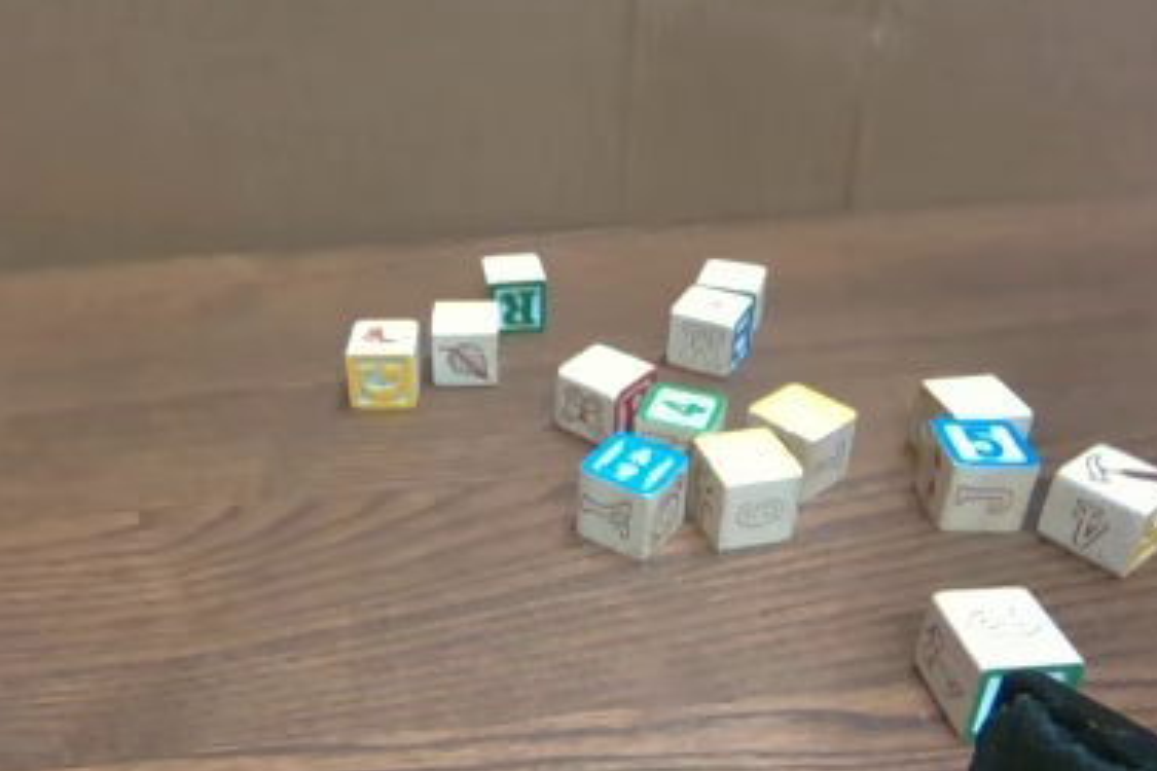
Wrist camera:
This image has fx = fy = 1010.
the pale cube @ (x=748, y=473) width: 3.6 centimeters
gripper opening for the numbered block @ (x=637, y=467): 4.0 centimeters
